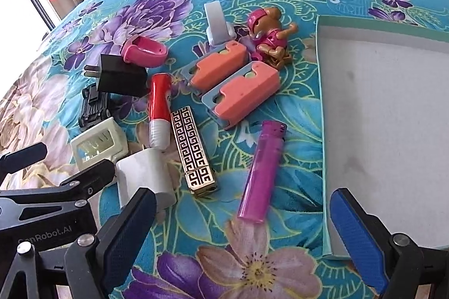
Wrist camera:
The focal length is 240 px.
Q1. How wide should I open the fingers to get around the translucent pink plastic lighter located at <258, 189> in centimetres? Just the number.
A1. 1.9

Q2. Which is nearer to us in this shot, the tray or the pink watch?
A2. tray

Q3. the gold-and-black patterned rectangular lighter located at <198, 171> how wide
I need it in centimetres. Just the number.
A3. 2.0

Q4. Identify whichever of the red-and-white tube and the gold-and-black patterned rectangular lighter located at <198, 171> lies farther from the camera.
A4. red-and-white tube

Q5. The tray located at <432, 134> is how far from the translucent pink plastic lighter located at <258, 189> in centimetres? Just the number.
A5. 16.5

